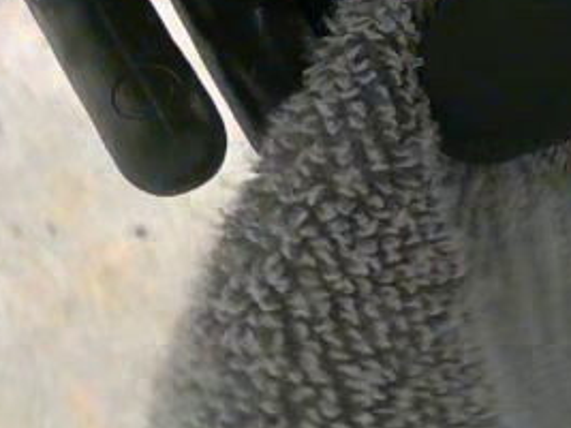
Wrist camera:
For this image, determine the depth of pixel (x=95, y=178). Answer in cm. 61.3 cm
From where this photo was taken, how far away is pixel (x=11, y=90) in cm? 63.2 cm
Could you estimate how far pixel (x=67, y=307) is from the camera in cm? 57.9 cm
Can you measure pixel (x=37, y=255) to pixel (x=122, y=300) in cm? 6.5 cm
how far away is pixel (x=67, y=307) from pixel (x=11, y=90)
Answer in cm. 16.8 cm
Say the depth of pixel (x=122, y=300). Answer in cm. 58.4 cm
